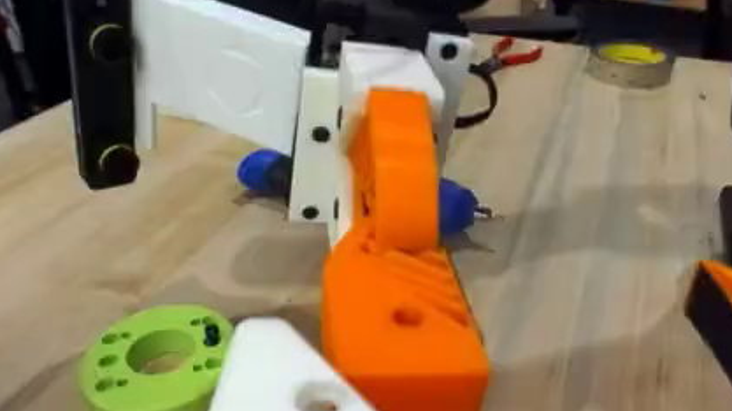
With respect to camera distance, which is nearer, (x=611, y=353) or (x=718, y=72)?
(x=611, y=353)

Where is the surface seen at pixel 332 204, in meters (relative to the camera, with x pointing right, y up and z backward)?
(-0.014, 0.000, -0.277)

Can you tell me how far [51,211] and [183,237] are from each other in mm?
126

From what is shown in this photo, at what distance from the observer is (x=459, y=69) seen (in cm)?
26.1

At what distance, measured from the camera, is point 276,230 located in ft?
1.700

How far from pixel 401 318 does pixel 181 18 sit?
19.3 cm

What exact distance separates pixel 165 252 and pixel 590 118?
1.533 feet

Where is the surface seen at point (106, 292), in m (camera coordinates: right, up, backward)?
(-0.180, -0.061, -0.453)

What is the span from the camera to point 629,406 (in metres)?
0.355

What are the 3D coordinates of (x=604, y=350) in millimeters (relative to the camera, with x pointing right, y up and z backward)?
(151, -92, -394)

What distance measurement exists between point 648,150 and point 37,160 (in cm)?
59.6

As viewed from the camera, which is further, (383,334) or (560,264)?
(560,264)

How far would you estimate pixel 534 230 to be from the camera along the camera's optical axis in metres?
0.511

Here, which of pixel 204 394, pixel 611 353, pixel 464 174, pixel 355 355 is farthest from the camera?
pixel 464 174

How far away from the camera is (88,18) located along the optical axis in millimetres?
296

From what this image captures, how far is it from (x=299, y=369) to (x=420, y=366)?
28 mm

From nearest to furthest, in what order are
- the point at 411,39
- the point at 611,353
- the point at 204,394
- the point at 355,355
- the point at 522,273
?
the point at 355,355 → the point at 411,39 → the point at 204,394 → the point at 611,353 → the point at 522,273

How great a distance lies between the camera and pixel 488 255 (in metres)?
0.484

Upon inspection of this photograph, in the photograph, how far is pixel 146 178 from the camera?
1.960ft

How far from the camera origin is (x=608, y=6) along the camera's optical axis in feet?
6.616

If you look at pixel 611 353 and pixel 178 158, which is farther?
pixel 178 158

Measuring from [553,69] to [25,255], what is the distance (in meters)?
0.646

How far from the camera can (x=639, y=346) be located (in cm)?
39.6
